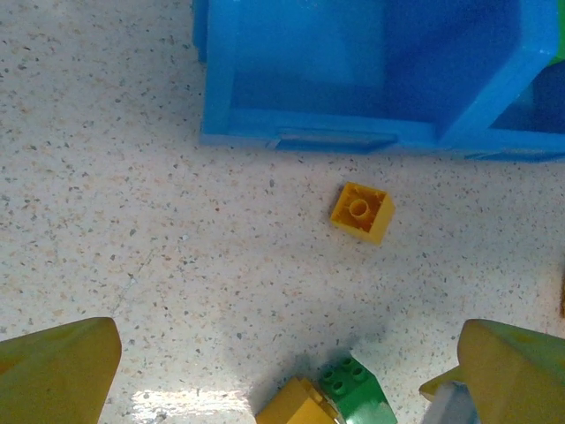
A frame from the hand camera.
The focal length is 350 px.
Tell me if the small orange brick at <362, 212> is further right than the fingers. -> yes
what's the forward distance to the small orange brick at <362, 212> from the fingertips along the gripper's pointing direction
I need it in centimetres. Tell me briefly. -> 15.0 centimeters forward.
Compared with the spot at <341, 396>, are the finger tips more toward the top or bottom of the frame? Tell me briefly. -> The finger tips are closer to the top edge than the spot at <341, 396>.
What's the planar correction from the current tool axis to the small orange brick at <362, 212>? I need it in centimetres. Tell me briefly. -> Shift 5.2 centimeters right and 3.8 centimeters down.
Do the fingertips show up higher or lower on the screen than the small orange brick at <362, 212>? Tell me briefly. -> In the image, the fingertips appear lower than the small orange brick at <362, 212>.
